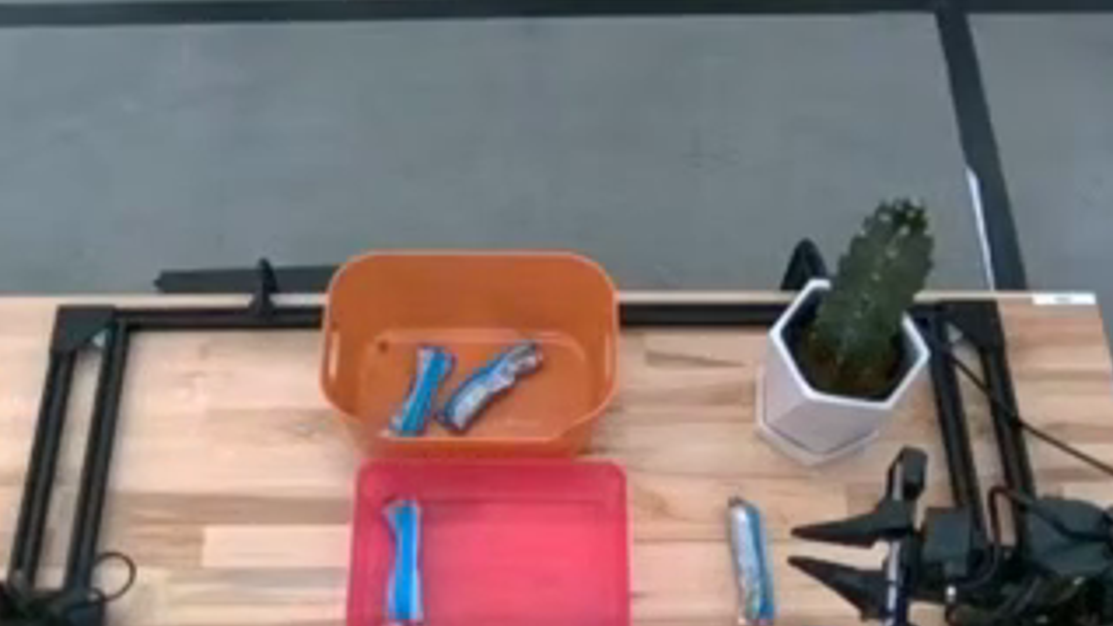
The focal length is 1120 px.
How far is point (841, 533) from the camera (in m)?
0.890
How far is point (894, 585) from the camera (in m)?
0.879
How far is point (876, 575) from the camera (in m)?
0.859
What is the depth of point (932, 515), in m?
0.820
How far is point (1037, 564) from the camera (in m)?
0.796
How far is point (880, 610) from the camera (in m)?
0.863
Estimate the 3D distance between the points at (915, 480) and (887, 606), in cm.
10.2
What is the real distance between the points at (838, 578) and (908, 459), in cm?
11.1
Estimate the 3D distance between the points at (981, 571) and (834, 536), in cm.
11.2
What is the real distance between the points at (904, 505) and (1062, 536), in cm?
12.7
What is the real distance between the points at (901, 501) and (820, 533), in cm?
6.7
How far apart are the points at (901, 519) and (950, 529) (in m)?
0.069
